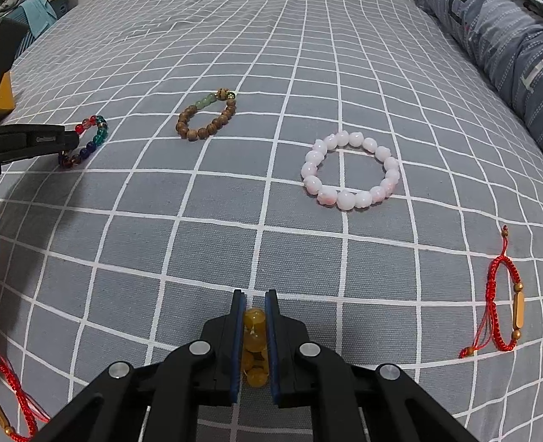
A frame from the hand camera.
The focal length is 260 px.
Question: whats closer to the camera point (442,178) or point (285,400)
A) point (285,400)
B) point (442,178)
Answer: A)

Question: Can you tell me whether point (329,156) or point (207,23) is closer to the camera?
A) point (207,23)
B) point (329,156)
Answer: B)

Question: How far off is point (285,400) from point (442,178)?
A) 20.1 cm
B) 8.9 cm
C) 13.4 cm
Answer: A)

Question: Say how far point (207,23) is from point (97,395).
A) 382.5 cm
B) 103.7 cm
C) 54.0 cm
D) 199.2 cm
Answer: C)

Question: Camera-to-point (97,395) range?
A) 2.9 cm
B) 4.3 cm
Answer: B)

Question: Is point (72,129) at less than 8 cm from the camera?
A) No
B) Yes
Answer: A)

